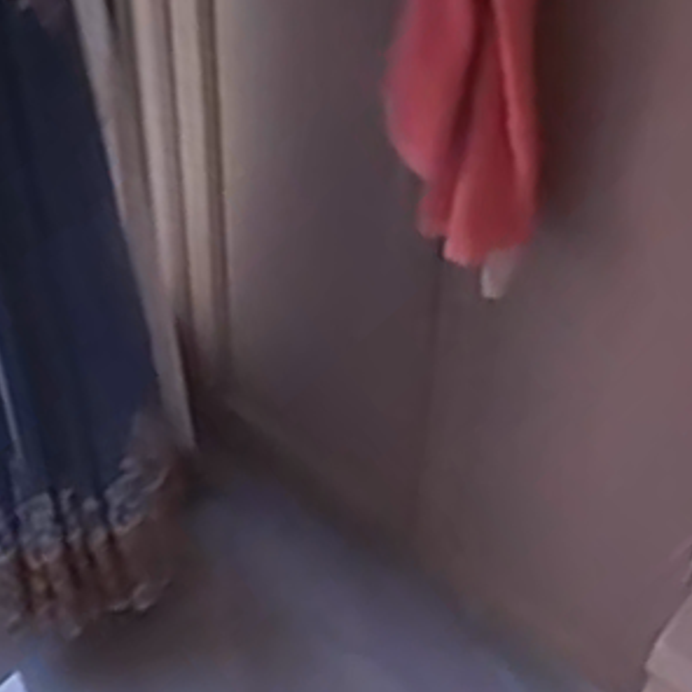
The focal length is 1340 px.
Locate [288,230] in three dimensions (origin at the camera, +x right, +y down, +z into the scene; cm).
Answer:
(-6.7, -13.6, 157.6)

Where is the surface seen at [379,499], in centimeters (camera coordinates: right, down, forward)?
(4.5, 20.2, 176.3)

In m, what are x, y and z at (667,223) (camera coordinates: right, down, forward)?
(0.280, -0.107, 1.167)

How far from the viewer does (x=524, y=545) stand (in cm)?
148.1

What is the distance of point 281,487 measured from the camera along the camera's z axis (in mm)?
1775

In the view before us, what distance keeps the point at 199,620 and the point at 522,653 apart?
0.40 m

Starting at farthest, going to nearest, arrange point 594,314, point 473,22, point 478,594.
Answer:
point 478,594 → point 594,314 → point 473,22

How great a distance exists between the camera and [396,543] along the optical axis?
69.38 inches

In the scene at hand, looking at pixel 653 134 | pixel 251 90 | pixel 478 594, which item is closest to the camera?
pixel 653 134

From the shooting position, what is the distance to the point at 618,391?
1289mm

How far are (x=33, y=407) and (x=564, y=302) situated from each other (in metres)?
0.53

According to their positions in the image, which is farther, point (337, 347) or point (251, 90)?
point (337, 347)

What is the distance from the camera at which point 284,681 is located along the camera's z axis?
161.9cm

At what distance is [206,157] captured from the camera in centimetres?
150.1

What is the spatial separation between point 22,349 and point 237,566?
60.7cm

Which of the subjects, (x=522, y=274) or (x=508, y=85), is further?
(x=522, y=274)

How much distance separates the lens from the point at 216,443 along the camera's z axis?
1762 mm

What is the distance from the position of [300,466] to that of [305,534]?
89mm

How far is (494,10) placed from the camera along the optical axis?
1016 millimetres

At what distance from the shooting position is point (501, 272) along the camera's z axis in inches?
45.00

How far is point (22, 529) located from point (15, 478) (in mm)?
87

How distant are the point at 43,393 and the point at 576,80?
0.58m

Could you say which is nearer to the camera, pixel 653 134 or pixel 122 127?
pixel 653 134
